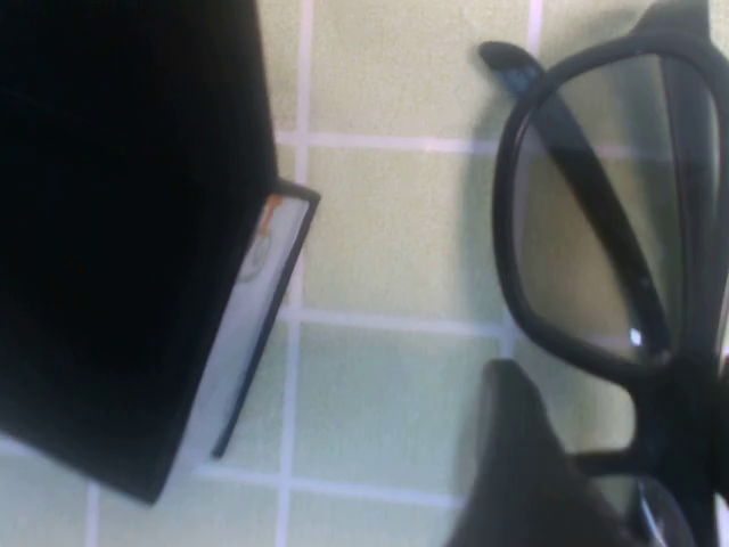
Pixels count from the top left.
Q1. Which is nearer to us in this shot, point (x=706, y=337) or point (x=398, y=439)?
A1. Point (x=706, y=337) is in front.

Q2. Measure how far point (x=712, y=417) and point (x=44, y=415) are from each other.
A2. I'd say 12.4 centimeters.

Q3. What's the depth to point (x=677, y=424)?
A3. That's 12.5 centimeters.

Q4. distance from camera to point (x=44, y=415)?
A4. 13.8 centimeters from the camera.

